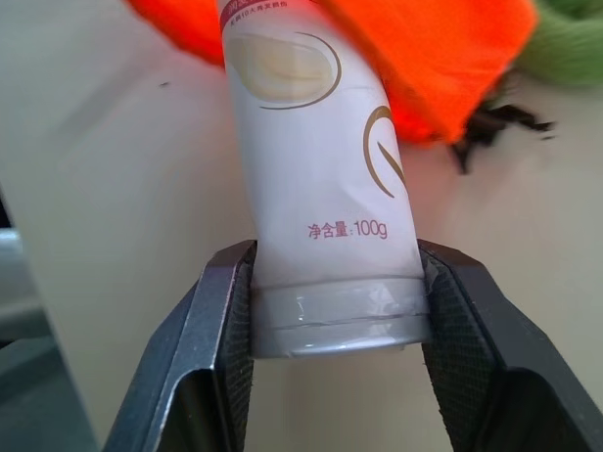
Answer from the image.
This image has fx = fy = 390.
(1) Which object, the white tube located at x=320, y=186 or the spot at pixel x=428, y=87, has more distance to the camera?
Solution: I'd go with the spot at pixel x=428, y=87.
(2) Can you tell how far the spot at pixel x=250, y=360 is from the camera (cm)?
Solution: The depth is 8.1 cm.
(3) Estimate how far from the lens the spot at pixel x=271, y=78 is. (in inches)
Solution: Around 3.6 in.
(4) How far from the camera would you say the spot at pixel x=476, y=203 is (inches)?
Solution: 5.3 in.
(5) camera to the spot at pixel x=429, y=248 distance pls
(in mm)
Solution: Maybe 89 mm.
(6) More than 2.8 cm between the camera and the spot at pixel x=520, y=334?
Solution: Yes
